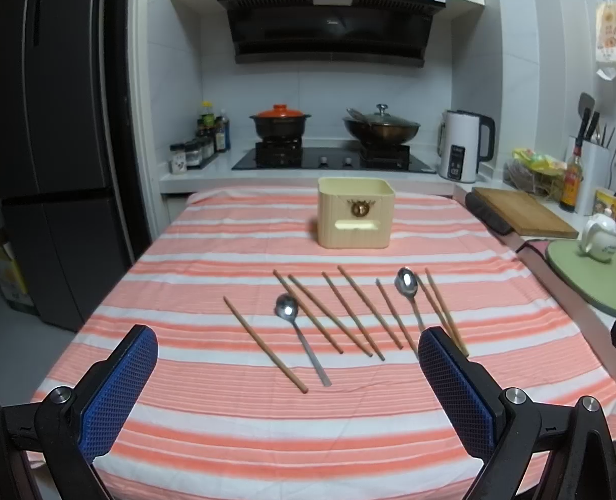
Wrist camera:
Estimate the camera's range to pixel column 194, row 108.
127.2 cm.

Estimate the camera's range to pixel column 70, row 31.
65.3 cm.

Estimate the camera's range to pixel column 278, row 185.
98.3 cm.

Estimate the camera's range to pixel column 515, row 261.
60.0 cm.

